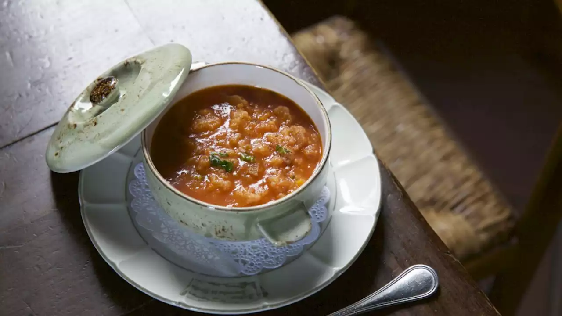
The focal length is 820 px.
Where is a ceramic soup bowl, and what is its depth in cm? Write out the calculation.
Position in the image: (256, 217)
Opposite edges: (236, 239), (258, 66)
Apparent size = sqrt((258 - 236)**2 + (239 - 66)**2) = 174 px
Real size ~ 12.5 cm
Distance from the camera = focal length * real size / apparent size = 820 * 12.5 / 174 = 58.9 cm
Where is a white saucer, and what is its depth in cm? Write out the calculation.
Position in the image: (243, 288)
Opposite edges: (99, 250), (377, 212)
Apparent size = sqrt((377 - 99)**2 + (250 - 212)**2) = 281 px
Real size ~ 21.0 cm
Distance from the camera = focal length * real size / apparent size = 820 * 21.0 / 281 = 61.3 cm
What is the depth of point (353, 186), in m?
0.650
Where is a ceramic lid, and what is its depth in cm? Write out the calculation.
Position in the image: (117, 107)
Opposite edges: (48, 165), (186, 49)
Apparent size = sqrt((186 - 48)**2 + (165 - 49)**2) = 180 px
Real size ~ 13.1 cm
Distance from the camera = focal length * real size / apparent size = 820 * 13.1 / 180 = 59.7 cm
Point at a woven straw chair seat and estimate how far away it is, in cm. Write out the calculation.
Position in the image: (407, 137)
Opposite edges: (318, 24), (493, 245)
Apparent size = sqrt((493 - 318)**2 + (245 - 24)**2) = 282 px
Real size ~ 30.9 cm
Distance from the camera = focal length * real size / apparent size = 820 * 30.9 / 282 = 89.9 cm
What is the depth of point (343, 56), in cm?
95.3
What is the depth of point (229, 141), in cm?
61.7
